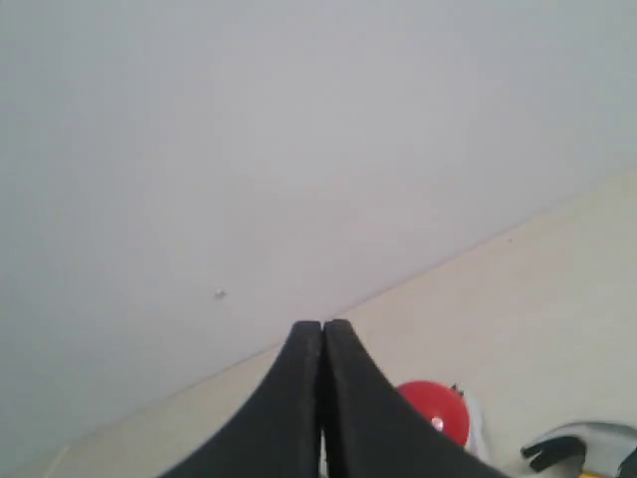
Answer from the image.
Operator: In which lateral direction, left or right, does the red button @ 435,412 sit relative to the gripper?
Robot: The red button @ 435,412? right.
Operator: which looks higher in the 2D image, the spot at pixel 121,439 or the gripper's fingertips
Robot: In the 2D image, the gripper's fingertips appear higher than the spot at pixel 121,439.
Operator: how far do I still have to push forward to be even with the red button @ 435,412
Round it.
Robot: 8 inches in the pointing direction.
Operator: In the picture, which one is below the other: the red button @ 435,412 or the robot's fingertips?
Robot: The red button @ 435,412 appears below the robot's fingertips in the picture.
